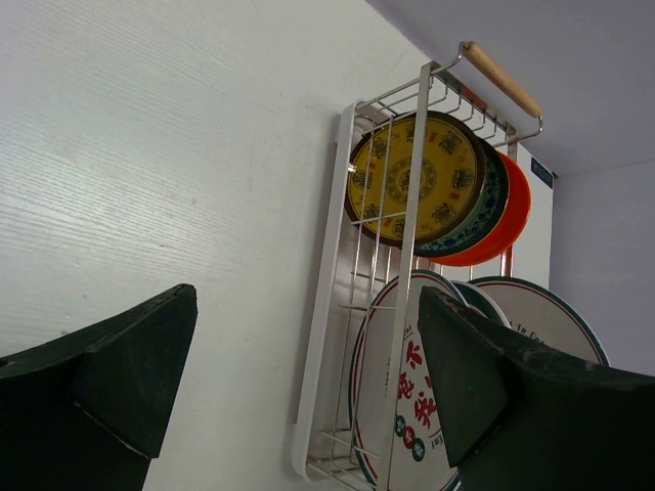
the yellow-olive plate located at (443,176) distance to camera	413mm.
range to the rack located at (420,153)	364mm.
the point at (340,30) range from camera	514mm.
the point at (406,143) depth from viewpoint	434mm.
